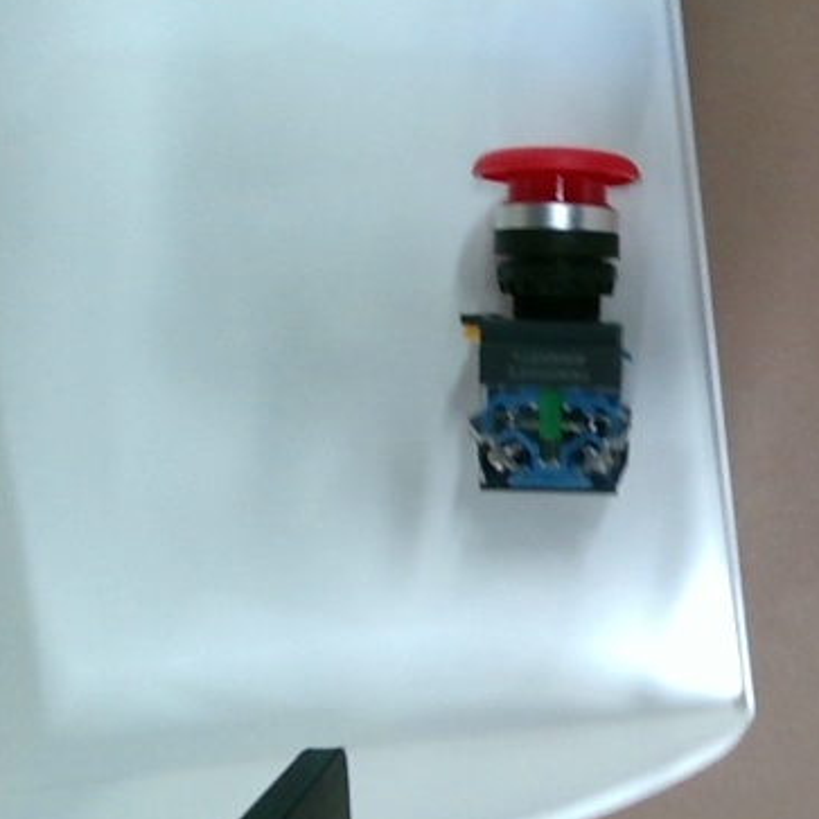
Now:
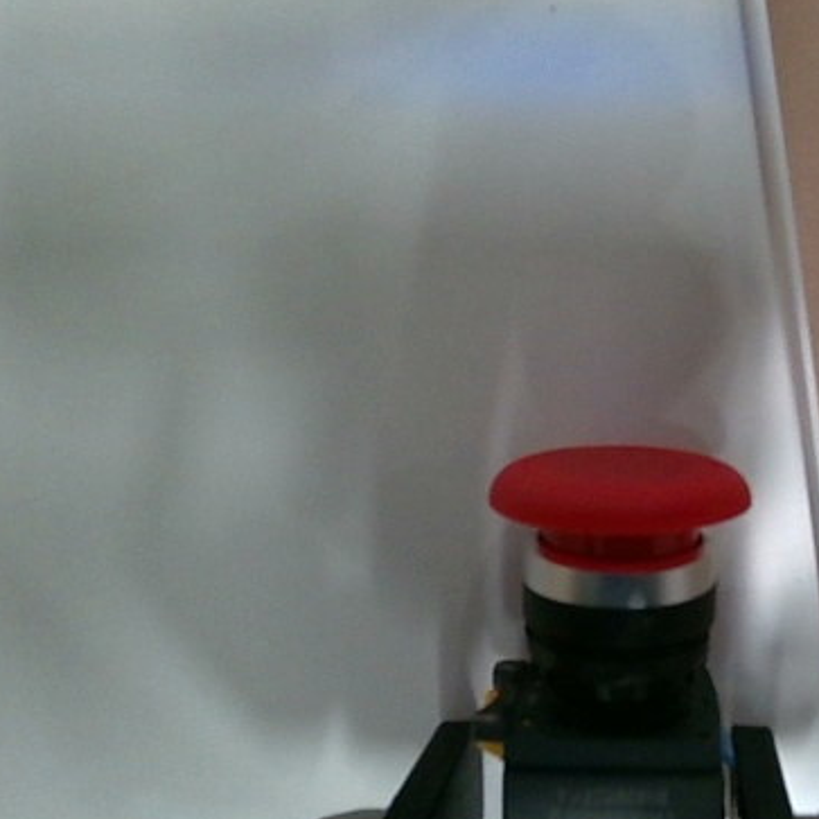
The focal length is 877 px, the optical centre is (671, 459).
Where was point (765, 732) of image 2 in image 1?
on the gripper
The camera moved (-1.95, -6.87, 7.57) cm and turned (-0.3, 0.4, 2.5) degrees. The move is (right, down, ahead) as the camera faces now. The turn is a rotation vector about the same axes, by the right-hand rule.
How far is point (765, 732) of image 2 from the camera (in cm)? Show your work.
Match in image 1: it moves with the camera, so can't triangulate
Depth by eye ~ 15.4 cm
